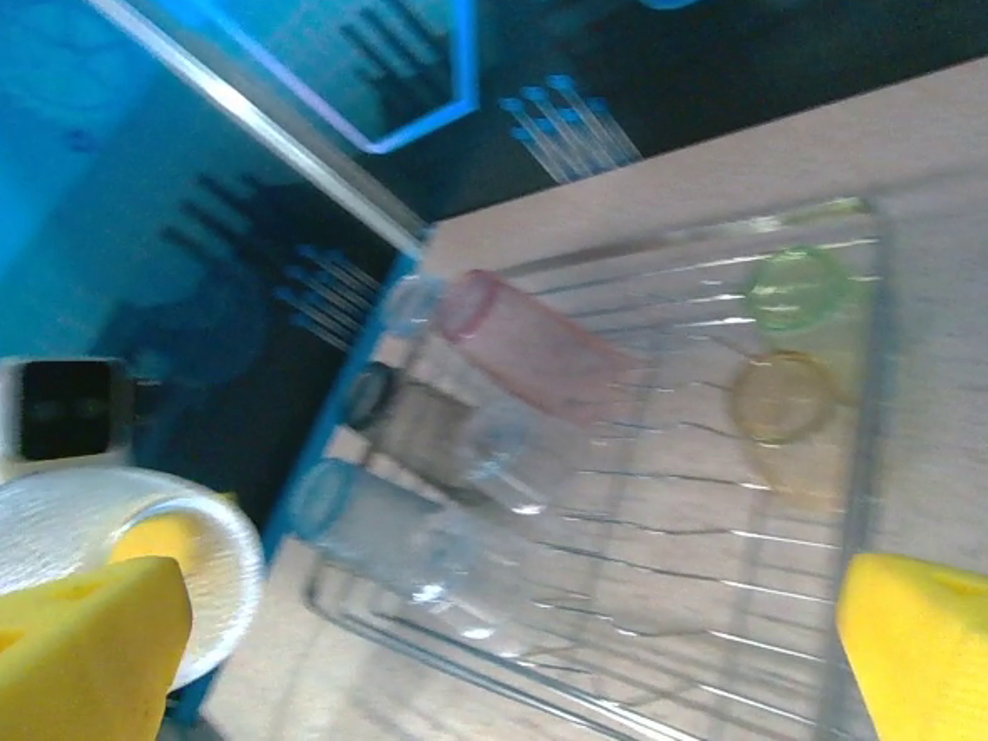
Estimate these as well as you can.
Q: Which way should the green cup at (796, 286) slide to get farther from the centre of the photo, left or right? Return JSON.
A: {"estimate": "right"}
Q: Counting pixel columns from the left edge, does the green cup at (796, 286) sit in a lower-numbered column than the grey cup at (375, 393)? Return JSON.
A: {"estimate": "no"}
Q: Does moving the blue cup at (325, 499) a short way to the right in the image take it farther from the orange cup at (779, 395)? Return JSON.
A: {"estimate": "no"}
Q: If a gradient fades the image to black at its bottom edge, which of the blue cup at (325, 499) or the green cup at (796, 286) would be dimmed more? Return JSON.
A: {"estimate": "the blue cup"}
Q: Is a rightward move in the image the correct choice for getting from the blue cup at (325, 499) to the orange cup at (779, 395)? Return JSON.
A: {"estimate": "yes"}
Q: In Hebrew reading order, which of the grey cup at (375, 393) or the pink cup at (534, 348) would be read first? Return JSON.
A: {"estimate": "the pink cup"}
